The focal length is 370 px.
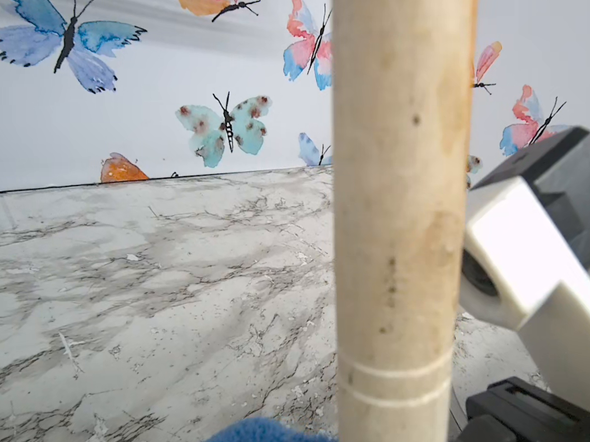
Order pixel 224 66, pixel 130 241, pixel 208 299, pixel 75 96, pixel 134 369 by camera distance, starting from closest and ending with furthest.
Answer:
pixel 134 369 < pixel 208 299 < pixel 130 241 < pixel 75 96 < pixel 224 66

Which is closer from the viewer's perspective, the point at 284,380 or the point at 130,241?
the point at 284,380

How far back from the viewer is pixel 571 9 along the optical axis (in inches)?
20.64

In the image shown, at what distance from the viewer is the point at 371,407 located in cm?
6.1

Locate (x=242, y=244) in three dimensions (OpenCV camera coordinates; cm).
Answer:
(-5.9, 2.8, 48.3)

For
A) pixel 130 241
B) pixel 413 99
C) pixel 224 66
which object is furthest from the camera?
pixel 224 66

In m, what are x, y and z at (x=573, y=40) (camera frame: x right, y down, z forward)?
(0.436, -0.268, 0.527)

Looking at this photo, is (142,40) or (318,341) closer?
(318,341)

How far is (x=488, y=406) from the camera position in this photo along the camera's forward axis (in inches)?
4.87

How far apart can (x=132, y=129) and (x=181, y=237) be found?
0.186m

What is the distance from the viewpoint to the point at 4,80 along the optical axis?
48.5cm

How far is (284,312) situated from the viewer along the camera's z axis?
396 mm

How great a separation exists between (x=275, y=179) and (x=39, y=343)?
386mm

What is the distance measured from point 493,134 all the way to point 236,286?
539 millimetres

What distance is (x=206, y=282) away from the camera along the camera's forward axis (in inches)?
16.36

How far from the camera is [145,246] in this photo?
449 millimetres

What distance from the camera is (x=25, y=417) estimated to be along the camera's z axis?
28.4 cm

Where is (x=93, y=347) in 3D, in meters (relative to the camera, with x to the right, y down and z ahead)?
(-0.154, 0.096, 0.335)

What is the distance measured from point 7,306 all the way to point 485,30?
749 mm

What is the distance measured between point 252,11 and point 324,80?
0.170 metres

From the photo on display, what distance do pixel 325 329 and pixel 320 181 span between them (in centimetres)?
33.2

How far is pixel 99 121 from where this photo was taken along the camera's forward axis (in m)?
0.549

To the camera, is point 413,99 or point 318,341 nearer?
point 413,99
